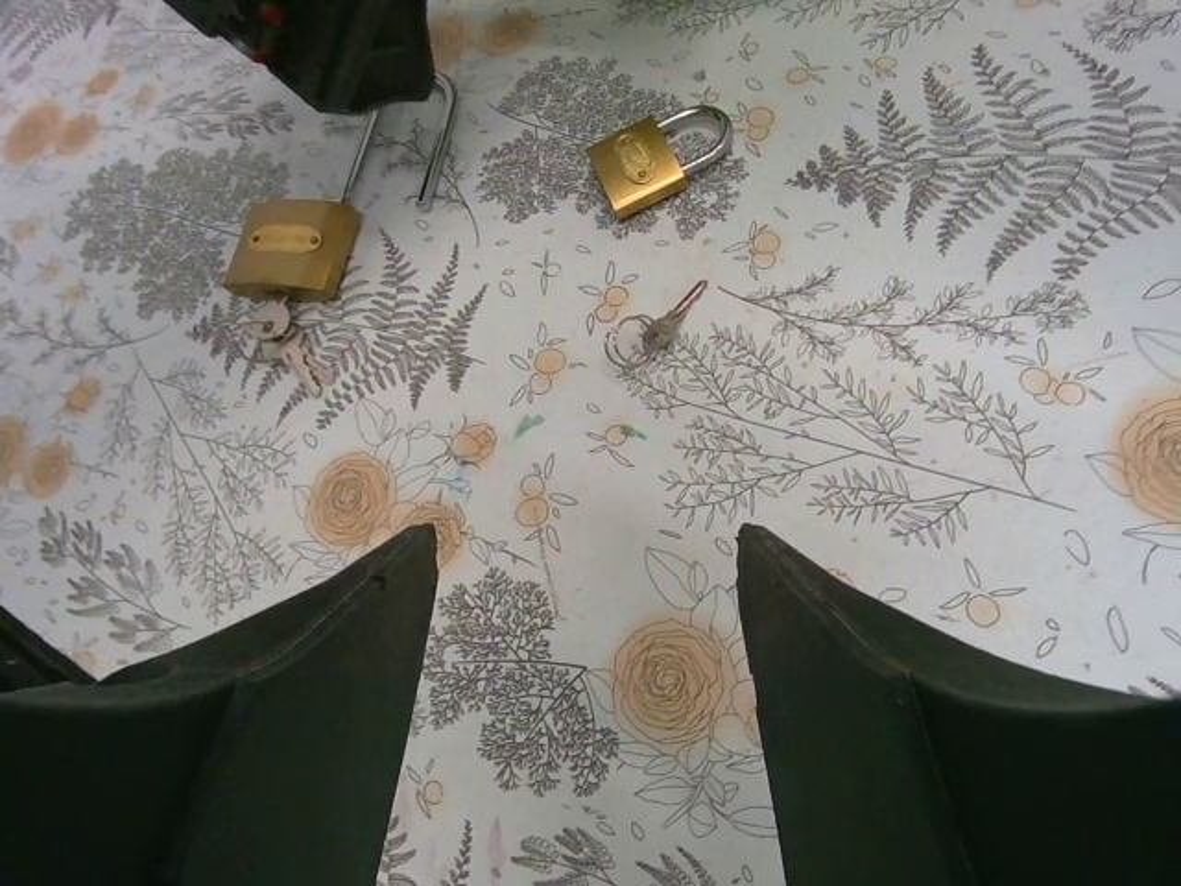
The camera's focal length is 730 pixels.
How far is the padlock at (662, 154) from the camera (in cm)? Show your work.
True size ≈ 5.9 cm
Edges: (602, 184), (729, 121)
Size in the image = √((729 − 602)² + (184 − 121)²) = 142 px
Depth = focal length × true size / size in the image = 730 × 5.9 / 142 = 30.3 cm
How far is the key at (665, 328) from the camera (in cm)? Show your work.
True size ≈ 3.5 cm
Edges: (642, 352), (706, 288)
Size in the image = √((706 − 642)² + (352 − 288)²) = 91 px
Depth = focal length × true size / size in the image = 730 × 3.5 / 91 = 28.1 cm
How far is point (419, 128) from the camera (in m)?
0.349
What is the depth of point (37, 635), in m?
0.319
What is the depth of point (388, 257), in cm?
32.8
